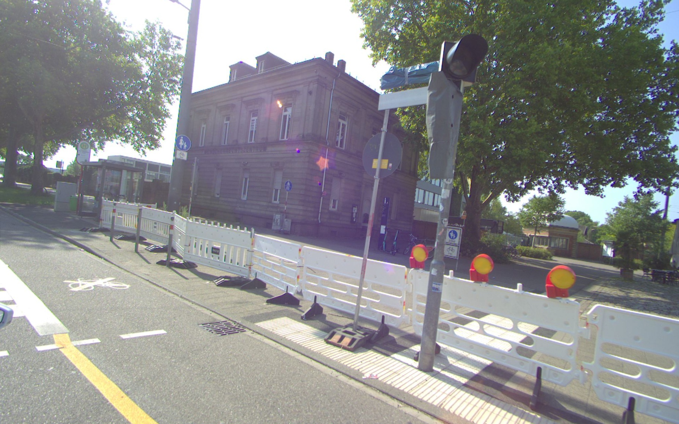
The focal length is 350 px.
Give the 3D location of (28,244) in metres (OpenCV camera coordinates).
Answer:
(-7.63, 0.54, 8.52)

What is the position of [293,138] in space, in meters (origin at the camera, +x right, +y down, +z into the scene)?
(-2.90, -4.87, 21.31)

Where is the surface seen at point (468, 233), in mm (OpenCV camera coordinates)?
(8961, 787, 24630)

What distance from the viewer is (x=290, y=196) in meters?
20.8

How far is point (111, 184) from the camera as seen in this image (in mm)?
17541

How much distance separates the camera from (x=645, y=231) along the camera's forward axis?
36.1 m

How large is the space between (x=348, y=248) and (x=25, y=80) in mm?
20649

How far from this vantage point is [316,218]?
21.0 meters

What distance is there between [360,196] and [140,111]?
2227 cm

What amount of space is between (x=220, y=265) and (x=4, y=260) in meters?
3.85

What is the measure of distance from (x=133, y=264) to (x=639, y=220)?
46.0 metres

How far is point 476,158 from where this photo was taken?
15544 mm

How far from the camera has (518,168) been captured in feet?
51.4

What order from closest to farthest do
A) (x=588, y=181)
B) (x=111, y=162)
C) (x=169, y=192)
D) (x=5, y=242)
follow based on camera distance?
1. (x=5, y=242)
2. (x=111, y=162)
3. (x=588, y=181)
4. (x=169, y=192)

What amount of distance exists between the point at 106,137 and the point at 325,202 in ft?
87.8

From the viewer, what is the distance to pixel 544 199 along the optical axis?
33624 millimetres

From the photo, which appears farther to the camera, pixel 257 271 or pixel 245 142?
pixel 245 142

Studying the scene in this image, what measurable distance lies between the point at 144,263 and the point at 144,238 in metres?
3.66

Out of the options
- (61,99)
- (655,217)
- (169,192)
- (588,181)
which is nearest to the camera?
(61,99)

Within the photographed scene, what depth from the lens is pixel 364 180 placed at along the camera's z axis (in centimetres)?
2402

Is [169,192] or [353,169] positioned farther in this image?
[169,192]

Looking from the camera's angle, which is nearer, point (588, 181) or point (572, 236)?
point (588, 181)

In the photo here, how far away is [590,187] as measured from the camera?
25570 mm
